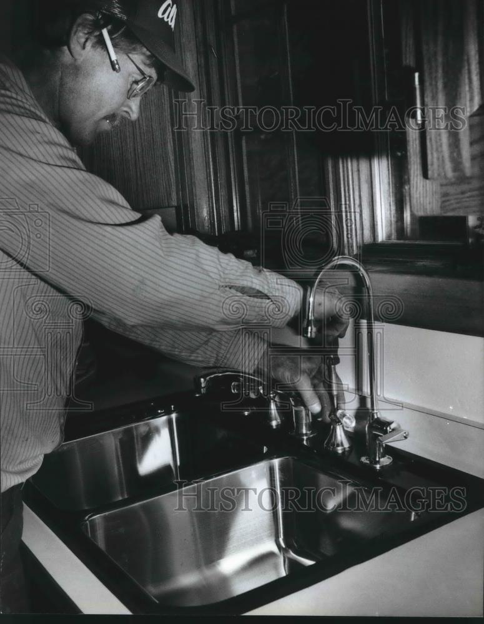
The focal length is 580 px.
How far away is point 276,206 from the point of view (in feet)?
2.91

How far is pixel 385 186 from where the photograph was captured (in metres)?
0.82

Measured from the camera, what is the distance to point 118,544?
0.88m

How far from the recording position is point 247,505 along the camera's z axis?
36.2 inches

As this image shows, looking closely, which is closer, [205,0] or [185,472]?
[205,0]

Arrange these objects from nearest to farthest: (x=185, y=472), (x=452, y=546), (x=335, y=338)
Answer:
(x=452, y=546)
(x=335, y=338)
(x=185, y=472)

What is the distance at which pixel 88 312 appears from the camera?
0.90 m

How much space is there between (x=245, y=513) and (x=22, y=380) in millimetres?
401

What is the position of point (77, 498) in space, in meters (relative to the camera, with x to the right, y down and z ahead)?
(-0.29, 0.33, 1.02)

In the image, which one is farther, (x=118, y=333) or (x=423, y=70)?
(x=118, y=333)

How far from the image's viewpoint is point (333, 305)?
34.2 inches

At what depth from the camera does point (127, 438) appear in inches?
42.6

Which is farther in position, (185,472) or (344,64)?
(185,472)

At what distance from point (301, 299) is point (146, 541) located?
442mm

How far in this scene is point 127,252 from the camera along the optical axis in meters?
0.84

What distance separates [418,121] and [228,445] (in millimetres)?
619

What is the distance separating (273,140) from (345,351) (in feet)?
1.13

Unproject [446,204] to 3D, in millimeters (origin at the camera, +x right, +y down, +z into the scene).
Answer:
(277, -145, 782)

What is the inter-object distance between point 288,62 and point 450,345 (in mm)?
475

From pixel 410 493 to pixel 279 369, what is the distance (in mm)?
273

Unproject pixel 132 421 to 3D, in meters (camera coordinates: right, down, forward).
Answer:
(-0.21, 0.21, 1.09)

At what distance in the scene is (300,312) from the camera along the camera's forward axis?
0.88 m

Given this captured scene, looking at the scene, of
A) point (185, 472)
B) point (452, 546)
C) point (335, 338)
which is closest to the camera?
point (452, 546)
